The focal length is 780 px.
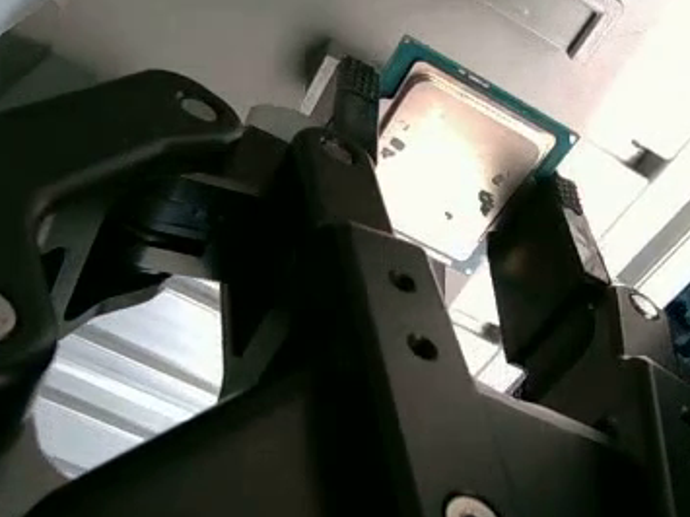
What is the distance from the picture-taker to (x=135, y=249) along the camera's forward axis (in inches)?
4.23

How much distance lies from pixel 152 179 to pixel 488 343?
0.194m

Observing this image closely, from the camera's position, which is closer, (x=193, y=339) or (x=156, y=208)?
(x=156, y=208)

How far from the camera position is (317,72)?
20.3cm

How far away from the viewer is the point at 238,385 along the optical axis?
0.352 feet

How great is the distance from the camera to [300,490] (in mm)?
71

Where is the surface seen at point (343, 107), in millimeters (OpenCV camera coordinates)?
(0, -26, 133)

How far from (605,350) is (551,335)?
0.020 m

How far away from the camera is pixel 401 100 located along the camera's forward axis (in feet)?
0.468

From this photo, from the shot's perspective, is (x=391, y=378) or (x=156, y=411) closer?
(x=391, y=378)

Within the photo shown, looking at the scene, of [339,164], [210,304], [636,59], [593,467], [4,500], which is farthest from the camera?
[210,304]

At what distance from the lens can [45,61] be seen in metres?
0.220

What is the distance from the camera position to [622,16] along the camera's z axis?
0.649ft

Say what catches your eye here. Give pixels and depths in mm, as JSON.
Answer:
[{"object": "cpu", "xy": [455, 146], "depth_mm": 147}]

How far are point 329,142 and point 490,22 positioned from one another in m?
0.104

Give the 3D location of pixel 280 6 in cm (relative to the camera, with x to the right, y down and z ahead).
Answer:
(-1.7, -6.6, 20.5)

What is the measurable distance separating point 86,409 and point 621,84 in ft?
0.773

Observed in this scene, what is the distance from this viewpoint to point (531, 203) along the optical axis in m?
0.152
